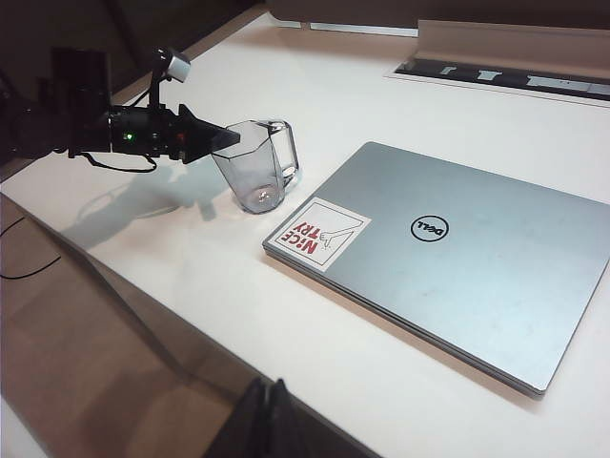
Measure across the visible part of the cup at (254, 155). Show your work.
Actual size ≈ 12.0 cm
Endpoints: (247, 121), (266, 211)
Apparent size = √((266 − 247)² + (211 − 121)²) = 92 px
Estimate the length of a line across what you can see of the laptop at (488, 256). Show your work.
Actual size ≈ 32.0 cm
Endpoints: (335, 174), (585, 309)
Apparent size = √((585 − 335)² + (309 − 174)²) = 284 px
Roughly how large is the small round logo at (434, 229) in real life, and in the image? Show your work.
Actual size ≈ 3.9 cm
Endpoints: (411, 229), (448, 229)
Apparent size = 448 − 411 = 37 px
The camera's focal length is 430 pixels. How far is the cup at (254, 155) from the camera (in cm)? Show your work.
Distance from the camera = focal length × actual size / apparent size = 430 × 12.0 / 92 = 56.1 cm
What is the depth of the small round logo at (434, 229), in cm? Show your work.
Distance from the camera = focal length × actual size / apparent size = 430 × 3.9 / 37 = 45.3 cm
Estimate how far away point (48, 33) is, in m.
2.451
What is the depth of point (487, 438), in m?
0.340
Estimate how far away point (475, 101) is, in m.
0.669
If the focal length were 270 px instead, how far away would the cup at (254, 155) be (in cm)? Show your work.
Distance from the camera = focal length × actual size / apparent size = 270 × 12.0 / 92 = 35.2 cm
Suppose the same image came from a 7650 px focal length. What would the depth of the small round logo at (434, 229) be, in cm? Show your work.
Distance from the camera = focal length × actual size / apparent size = 7650 × 3.9 / 37 = 806.4 cm
